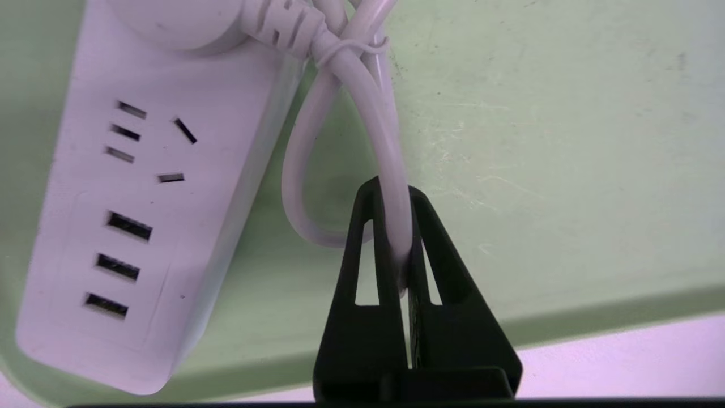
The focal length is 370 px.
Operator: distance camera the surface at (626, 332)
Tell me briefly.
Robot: I'd estimate 18.3 cm.
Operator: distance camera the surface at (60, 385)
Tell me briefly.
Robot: I'd estimate 14.9 cm.
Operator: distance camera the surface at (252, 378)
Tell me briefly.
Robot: I'd estimate 15.9 cm.
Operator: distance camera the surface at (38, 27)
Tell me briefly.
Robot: I'd estimate 11.2 cm.
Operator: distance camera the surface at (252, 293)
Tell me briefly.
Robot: I'd estimate 14.9 cm.
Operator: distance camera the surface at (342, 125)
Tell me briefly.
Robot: I'd estimate 13.2 cm.
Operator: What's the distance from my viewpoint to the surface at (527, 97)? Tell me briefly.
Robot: About 13.7 cm.
